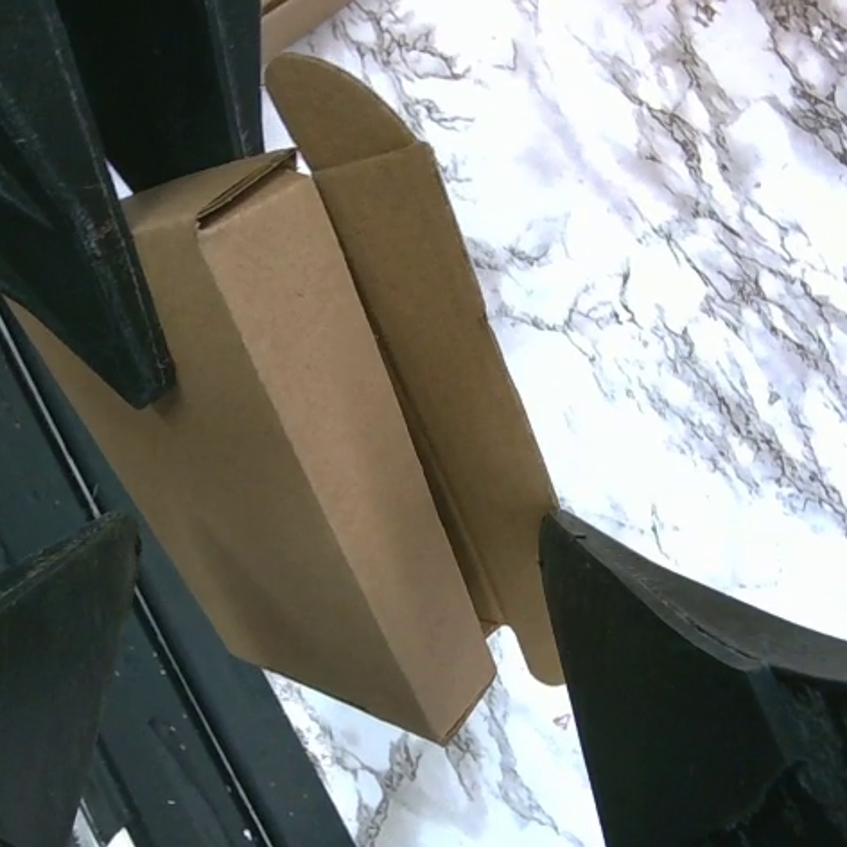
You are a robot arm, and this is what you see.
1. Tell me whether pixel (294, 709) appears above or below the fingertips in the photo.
Pixel (294, 709) appears below the fingertips in the photo.
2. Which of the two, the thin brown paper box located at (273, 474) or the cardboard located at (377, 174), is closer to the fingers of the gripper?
My pick is the thin brown paper box.
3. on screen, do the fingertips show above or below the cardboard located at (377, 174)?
The fingertips appear below the cardboard located at (377, 174) in the photo.
